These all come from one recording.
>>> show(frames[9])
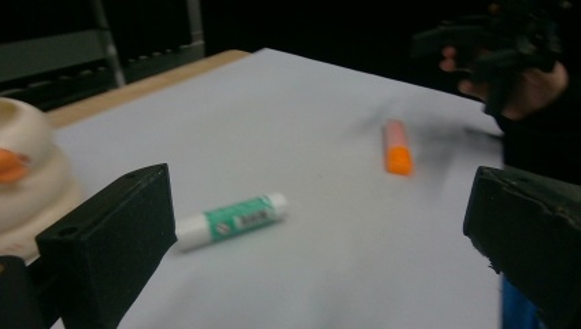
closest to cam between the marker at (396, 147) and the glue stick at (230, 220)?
The glue stick
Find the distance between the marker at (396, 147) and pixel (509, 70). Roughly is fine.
13 centimetres
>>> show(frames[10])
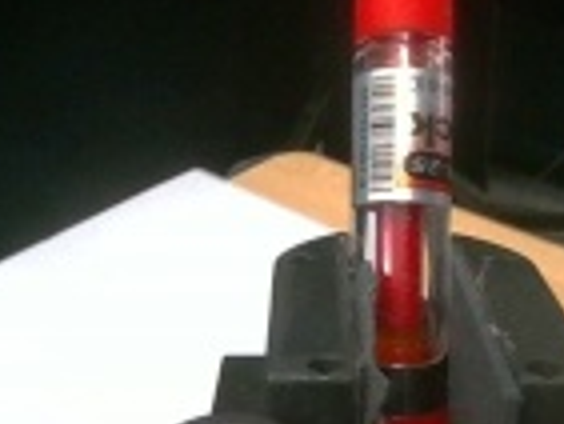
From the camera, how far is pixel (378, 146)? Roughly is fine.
9 centimetres
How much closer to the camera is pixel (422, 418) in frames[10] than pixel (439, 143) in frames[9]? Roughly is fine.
32 centimetres
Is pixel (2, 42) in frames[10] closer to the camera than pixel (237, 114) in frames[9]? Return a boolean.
False
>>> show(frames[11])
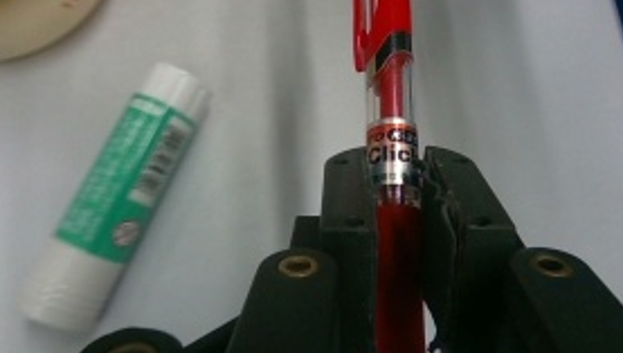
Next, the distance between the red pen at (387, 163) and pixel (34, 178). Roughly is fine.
16 centimetres
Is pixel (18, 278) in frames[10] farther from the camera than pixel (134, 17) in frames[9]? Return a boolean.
False
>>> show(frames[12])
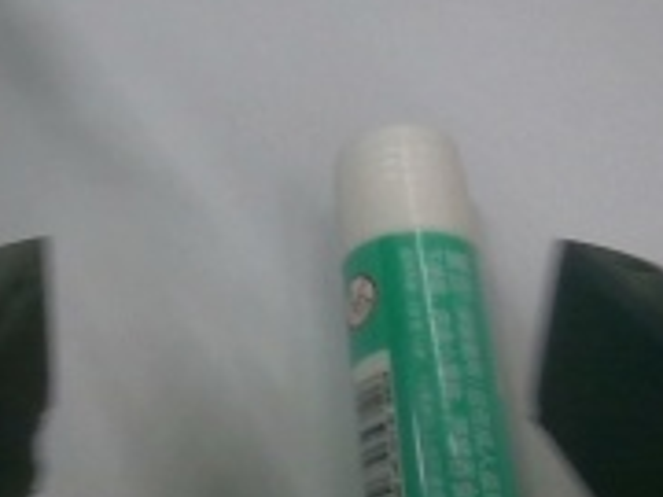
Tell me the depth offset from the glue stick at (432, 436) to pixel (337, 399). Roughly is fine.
3 centimetres
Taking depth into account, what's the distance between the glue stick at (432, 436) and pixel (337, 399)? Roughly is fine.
3 centimetres
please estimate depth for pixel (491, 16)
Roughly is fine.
22 centimetres
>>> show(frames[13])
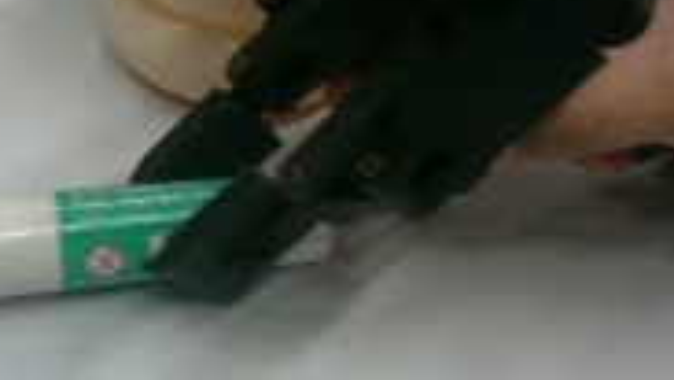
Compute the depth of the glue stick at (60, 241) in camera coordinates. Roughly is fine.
19 centimetres
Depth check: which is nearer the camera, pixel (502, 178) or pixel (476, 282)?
Pixel (476, 282)
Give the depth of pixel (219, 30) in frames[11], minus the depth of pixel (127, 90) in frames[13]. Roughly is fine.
-7 centimetres
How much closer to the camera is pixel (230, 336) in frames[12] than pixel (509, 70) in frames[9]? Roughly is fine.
13 centimetres
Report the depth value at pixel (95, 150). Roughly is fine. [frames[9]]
35 centimetres
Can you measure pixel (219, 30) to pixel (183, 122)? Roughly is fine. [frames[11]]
5 centimetres
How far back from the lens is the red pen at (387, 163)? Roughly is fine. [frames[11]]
9 centimetres
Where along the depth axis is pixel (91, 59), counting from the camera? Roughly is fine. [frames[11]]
21 centimetres
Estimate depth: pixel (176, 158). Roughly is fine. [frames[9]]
34 centimetres
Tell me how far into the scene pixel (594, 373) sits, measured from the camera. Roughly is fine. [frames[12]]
9 centimetres
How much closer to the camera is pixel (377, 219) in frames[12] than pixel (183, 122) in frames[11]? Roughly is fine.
3 centimetres
